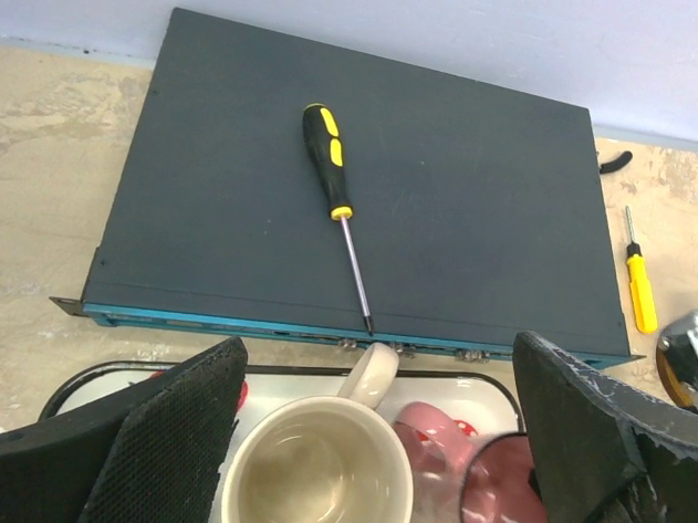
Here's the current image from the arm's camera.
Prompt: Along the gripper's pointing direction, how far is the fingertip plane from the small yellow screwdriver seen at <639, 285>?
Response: 24.0 cm

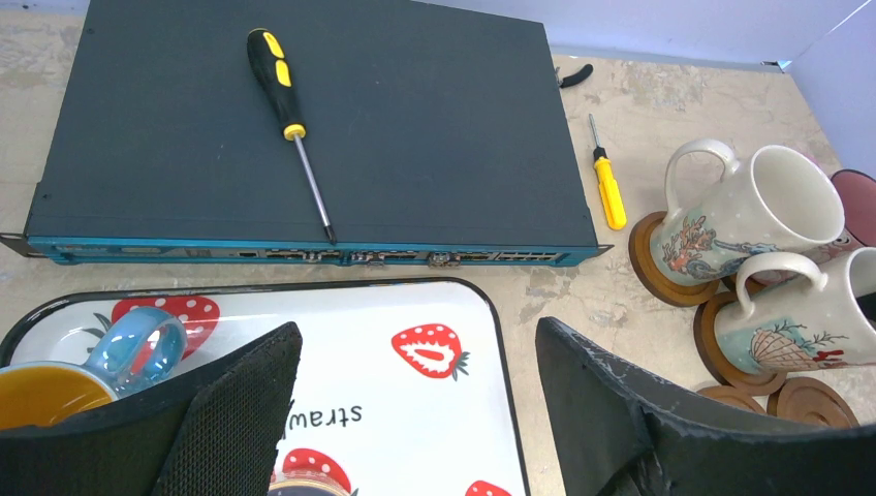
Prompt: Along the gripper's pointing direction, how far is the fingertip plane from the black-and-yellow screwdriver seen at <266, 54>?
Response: 28.8 cm

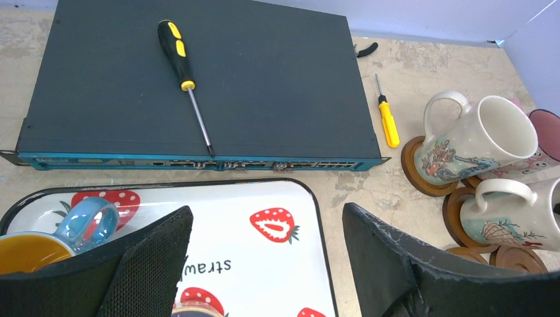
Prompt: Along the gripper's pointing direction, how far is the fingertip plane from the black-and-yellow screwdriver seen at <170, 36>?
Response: 28.7 cm

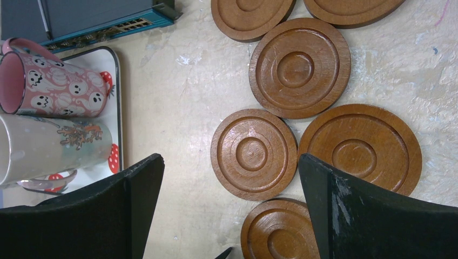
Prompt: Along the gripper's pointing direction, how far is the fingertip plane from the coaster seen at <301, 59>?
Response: 14.2 cm

